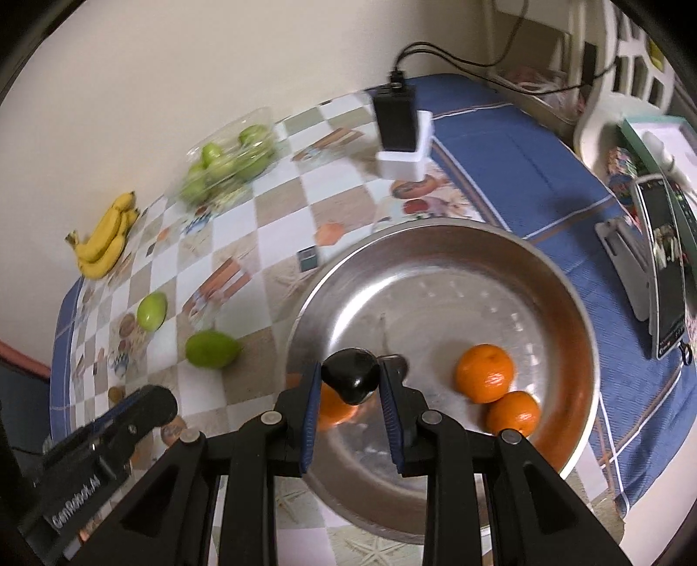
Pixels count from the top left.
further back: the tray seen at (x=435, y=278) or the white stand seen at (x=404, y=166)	the white stand
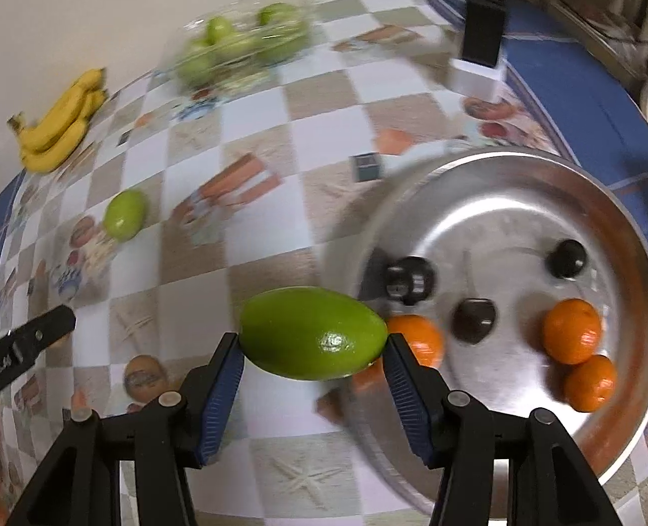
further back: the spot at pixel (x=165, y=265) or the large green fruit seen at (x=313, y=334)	the spot at pixel (x=165, y=265)
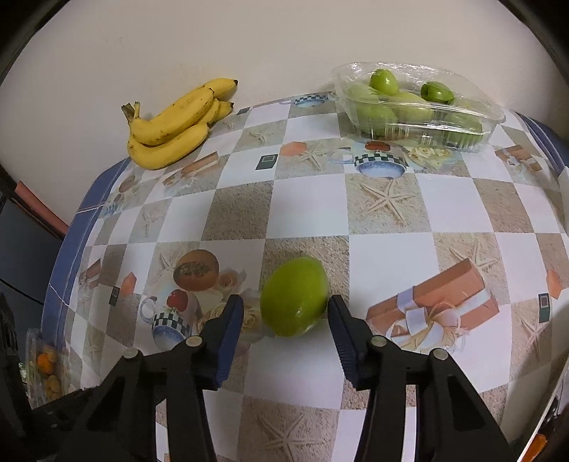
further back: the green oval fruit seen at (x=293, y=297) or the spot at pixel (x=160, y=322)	the spot at pixel (x=160, y=322)
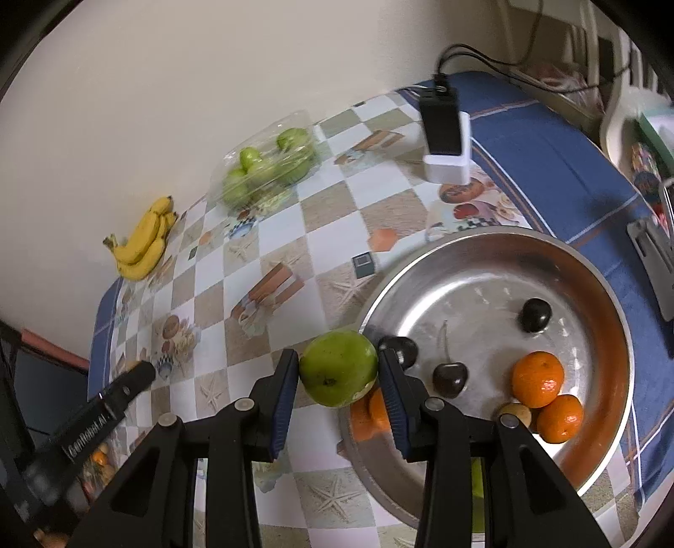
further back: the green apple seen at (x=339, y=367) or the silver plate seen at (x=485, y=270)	the silver plate
